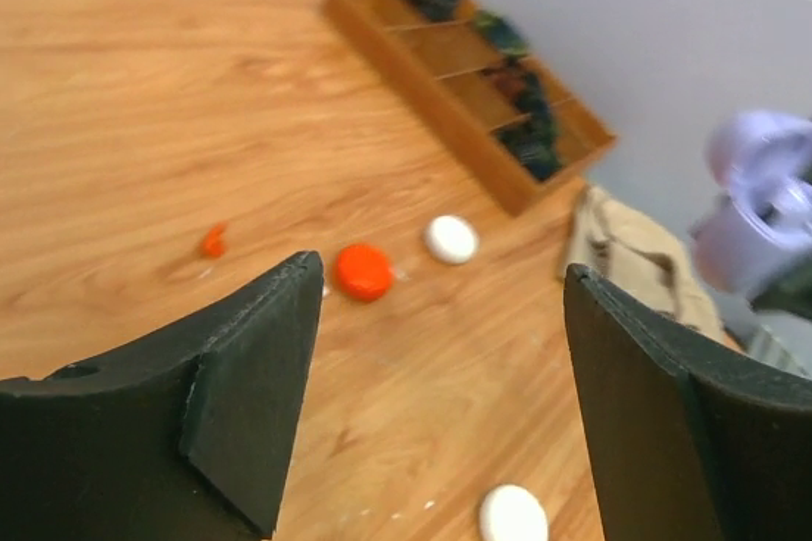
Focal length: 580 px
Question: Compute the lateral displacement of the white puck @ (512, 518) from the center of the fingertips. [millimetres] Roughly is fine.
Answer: 48mm to the right.

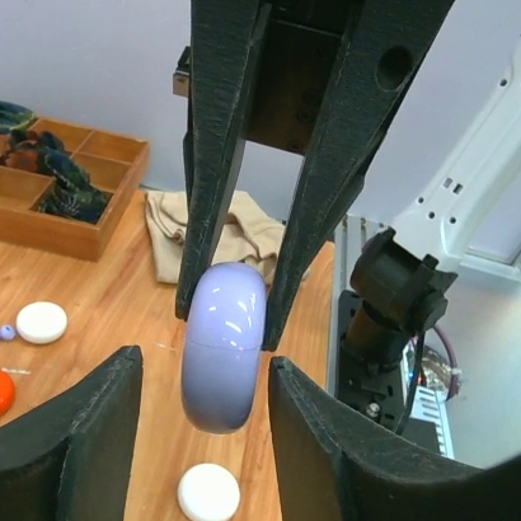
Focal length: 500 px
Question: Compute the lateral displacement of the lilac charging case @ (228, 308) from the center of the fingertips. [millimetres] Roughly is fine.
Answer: 7mm to the right.

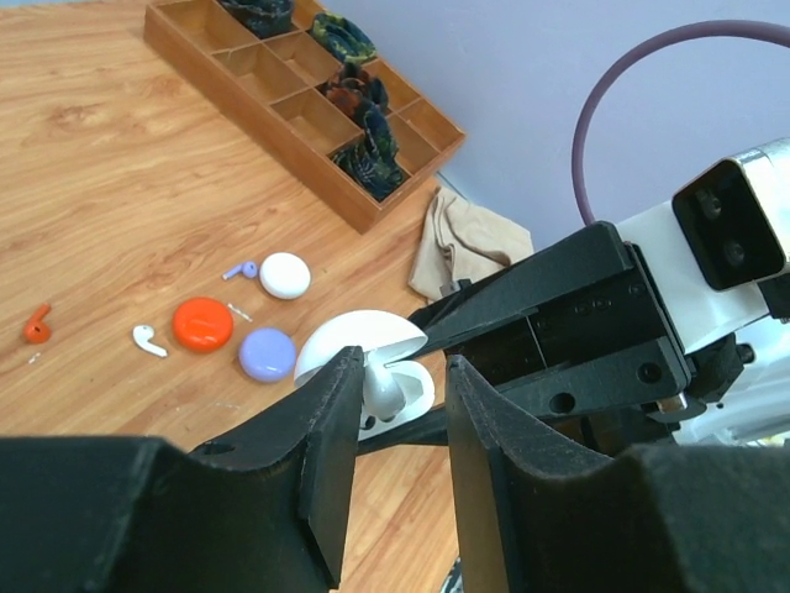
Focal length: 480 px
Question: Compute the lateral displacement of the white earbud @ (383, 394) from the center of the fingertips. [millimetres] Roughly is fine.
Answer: 6mm to the left.

